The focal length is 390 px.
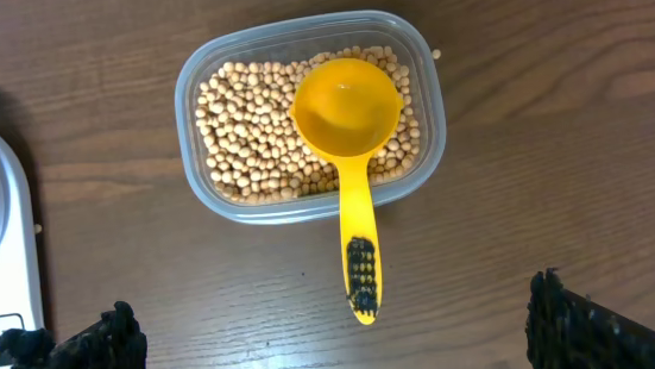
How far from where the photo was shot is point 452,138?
306 mm

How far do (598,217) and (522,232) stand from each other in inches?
2.39

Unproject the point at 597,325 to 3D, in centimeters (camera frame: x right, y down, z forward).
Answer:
(4.8, 2.5, 6.8)

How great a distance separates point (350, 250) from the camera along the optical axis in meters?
0.22

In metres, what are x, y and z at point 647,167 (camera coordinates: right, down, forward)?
(0.250, -0.013, 0.304)

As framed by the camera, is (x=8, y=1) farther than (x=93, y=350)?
Yes

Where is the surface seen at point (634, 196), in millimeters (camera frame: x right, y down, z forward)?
(240, 10, 303)

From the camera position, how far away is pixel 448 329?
0.981 feet

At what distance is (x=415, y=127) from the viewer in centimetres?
24.7

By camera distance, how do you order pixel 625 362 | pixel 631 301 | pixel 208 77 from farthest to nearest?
1. pixel 631 301
2. pixel 208 77
3. pixel 625 362

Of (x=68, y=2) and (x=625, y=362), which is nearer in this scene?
(x=625, y=362)

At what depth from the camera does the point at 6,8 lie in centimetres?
31.4

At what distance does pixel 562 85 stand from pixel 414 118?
149 millimetres

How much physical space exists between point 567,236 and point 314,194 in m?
0.20

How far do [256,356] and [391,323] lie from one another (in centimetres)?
10.9

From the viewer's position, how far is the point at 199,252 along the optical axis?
11.93 inches

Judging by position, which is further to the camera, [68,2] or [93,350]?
[68,2]

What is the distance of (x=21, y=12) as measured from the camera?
31.4 cm

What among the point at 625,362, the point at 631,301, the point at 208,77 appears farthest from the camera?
the point at 631,301

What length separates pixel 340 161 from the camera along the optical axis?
0.23 meters

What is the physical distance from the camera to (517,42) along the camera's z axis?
31.0 centimetres

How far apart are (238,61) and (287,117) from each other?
0.05 m

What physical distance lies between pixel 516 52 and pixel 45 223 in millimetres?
402
